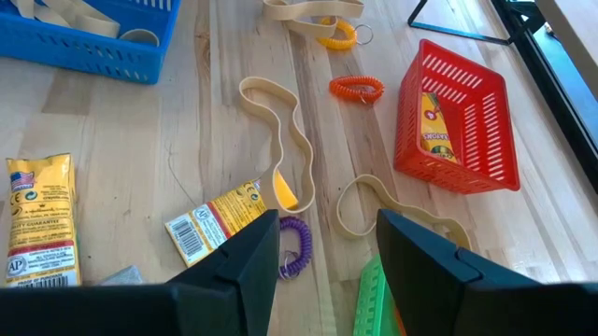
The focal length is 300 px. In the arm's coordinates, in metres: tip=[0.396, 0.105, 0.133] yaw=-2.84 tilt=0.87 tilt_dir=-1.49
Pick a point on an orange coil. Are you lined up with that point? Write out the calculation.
Orange coil: pixel (355, 88)
Spot straight below the gripper: (272, 275)
Offset right in the picture ≈ 0.083 m
Offset up in the picture ≈ 0.204 m
Picture right, in the arm's axes = (cos(yaw), sin(yaw)) = (cos(-2.84), sin(-2.84)) = (-0.955, -0.297)
Picture up, in the arm's axes = (-sin(yaw), cos(yaw)) = (0.297, -0.955)
Move = offset right × picture right + offset up × picture up = 0.083 × (-0.955, -0.297) + 0.204 × (0.297, -0.955) = (-0.019, -0.219) m
Goal = tip + move = (0.396, 0.105) + (-0.019, -0.219) = (0.377, -0.114) m
Length of the move = √((-0.019)² + (-0.219)²) = 0.220 m
Lined up (within 0.02 m)? 0.220 ≥ 0.02, so no
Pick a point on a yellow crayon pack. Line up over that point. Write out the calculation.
Yellow crayon pack: pixel (220, 219)
Spot straight below the gripper: (272, 275)
Offset right in the picture ≈ -0.043 m
Offset up in the picture ≈ 0.035 m
Picture right, in the arm's axes = (cos(yaw), sin(yaw)) = (cos(-2.84), sin(-2.84)) = (-0.955, -0.297)
Picture up, in the arm's axes = (-sin(yaw), cos(yaw)) = (0.297, -0.955)
Move = offset right × picture right + offset up × picture up = -0.043 × (-0.955, -0.297) + 0.035 × (0.297, -0.955) = (0.051, -0.021) m
Goal = tip + move = (0.396, 0.105) + (0.051, -0.021) = (0.447, 0.084) m
Length of the move = √(0.051² + (-0.021)²) = 0.055 m
Lined up before moving (within 0.02 m)? 0.055 ≥ 0.02, so no
